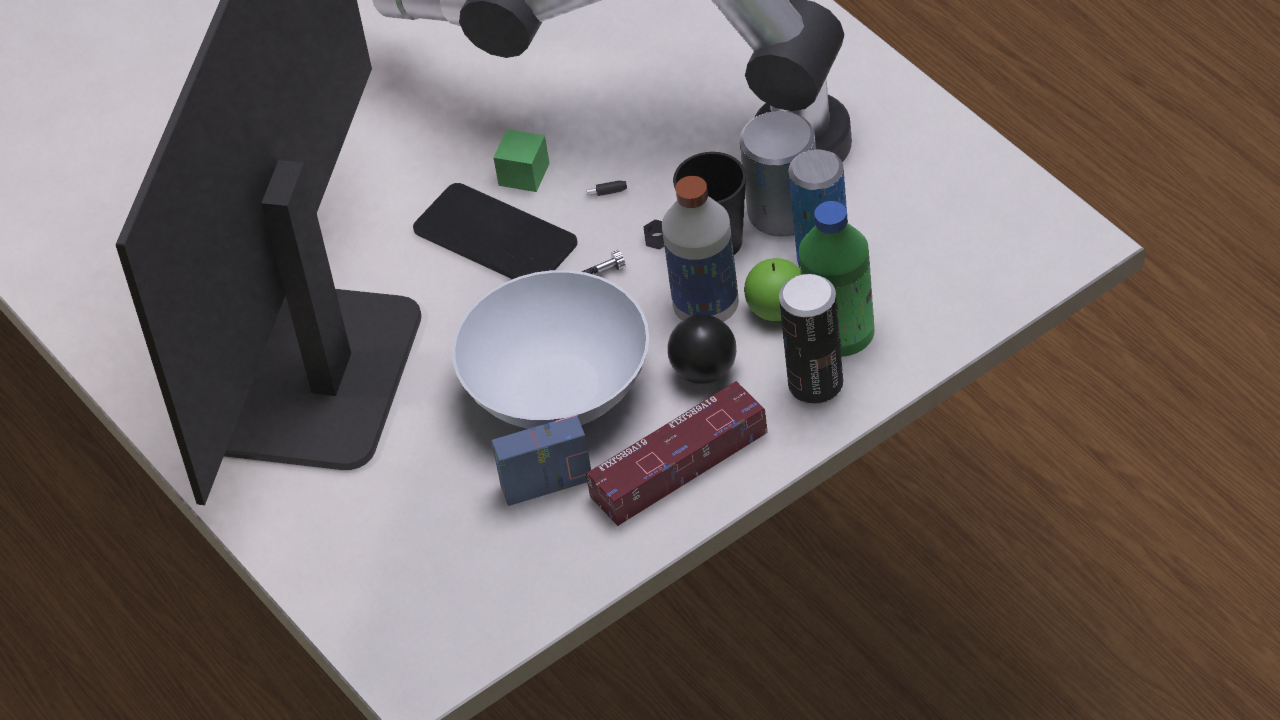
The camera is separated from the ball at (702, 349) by 3.3m.
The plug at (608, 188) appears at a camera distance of 3.6m.
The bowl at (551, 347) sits 3.4m from the camera.
